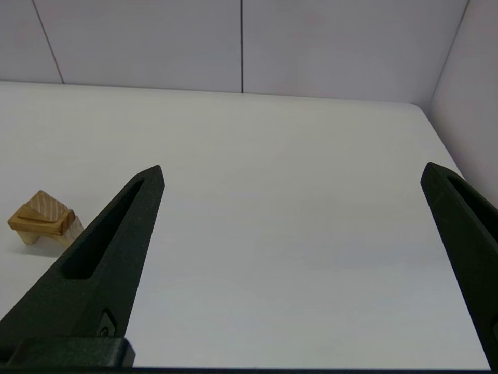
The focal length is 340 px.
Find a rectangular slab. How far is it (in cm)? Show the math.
Pixel: (50, 223)
Opposite edges: (8, 222), (71, 222)
Apparent size = 71 − 8 = 63 px
Physical size ≈ 6.6 cm
Distance = focal length × physical size / apparent size = 340 × 6.6 / 63 = 35.6 cm
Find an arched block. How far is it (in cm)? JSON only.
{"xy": [33, 236], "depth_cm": 37.9}
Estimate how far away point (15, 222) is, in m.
0.357
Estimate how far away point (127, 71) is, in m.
0.699
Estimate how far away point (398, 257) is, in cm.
37.9
